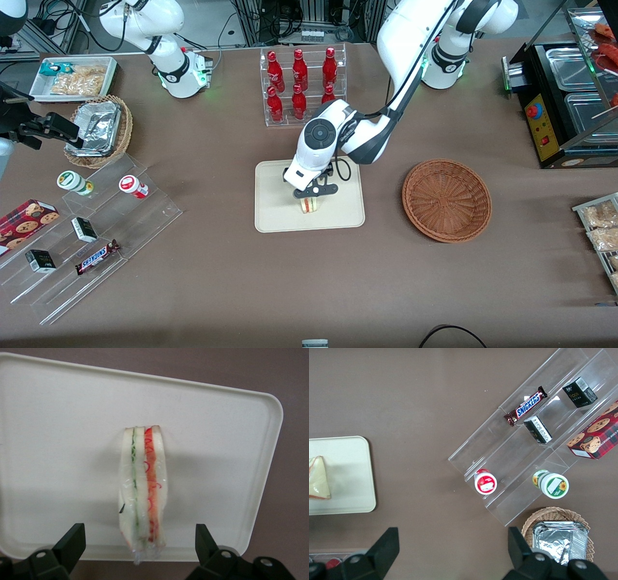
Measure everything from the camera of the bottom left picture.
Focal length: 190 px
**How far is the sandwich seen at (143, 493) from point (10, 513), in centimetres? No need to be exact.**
20 centimetres

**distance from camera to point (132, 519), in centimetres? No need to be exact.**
19 centimetres

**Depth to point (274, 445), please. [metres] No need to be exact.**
0.27 metres

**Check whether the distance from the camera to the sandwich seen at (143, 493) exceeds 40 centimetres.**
no

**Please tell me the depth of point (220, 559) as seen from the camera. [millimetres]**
100 millimetres

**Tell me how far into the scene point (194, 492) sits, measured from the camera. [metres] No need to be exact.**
0.28 metres

